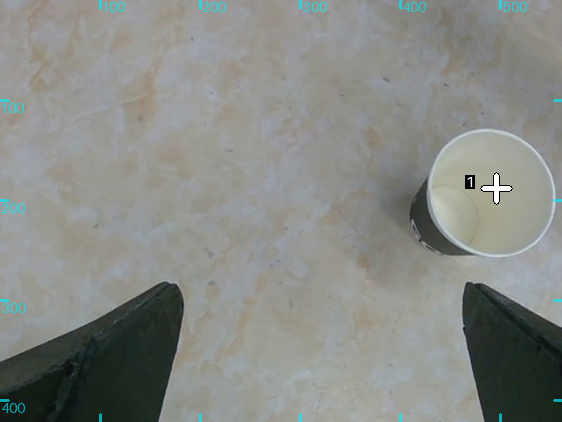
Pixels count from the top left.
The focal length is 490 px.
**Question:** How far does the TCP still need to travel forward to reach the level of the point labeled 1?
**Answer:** 20.0 cm

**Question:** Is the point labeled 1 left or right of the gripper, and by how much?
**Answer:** 14.0 cm right

